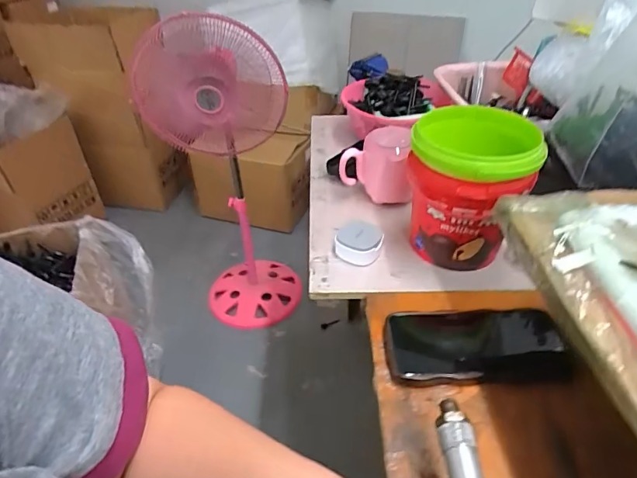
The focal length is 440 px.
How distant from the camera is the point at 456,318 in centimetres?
57.2

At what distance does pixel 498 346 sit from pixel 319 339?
801 mm

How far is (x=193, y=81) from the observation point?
0.965m

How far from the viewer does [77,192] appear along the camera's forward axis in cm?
180.9

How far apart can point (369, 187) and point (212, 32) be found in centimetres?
57.6

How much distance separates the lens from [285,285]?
4.919 feet

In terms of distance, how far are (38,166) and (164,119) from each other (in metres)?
1.004

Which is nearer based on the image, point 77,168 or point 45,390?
point 45,390

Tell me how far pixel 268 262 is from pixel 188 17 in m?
0.868

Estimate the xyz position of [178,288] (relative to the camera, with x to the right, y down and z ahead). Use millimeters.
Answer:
(-583, 204, 1843)

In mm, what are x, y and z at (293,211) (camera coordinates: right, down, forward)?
(-94, -104, 1677)

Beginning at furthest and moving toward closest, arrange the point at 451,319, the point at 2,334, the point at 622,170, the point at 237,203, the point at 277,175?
the point at 277,175
the point at 237,203
the point at 451,319
the point at 622,170
the point at 2,334

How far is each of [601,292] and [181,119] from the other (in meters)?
0.976

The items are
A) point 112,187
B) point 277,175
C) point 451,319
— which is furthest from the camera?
point 112,187

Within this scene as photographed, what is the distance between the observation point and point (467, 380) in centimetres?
39.9

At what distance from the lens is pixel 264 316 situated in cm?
141.7

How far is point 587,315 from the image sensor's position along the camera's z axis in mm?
279

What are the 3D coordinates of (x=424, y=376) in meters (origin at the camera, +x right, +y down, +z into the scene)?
(0.095, 0.124, 0.399)

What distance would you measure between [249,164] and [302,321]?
0.630m

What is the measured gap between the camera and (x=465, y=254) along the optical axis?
504mm

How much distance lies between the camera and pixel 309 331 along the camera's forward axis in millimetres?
1354

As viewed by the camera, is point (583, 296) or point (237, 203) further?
point (237, 203)

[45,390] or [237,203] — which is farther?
[237,203]
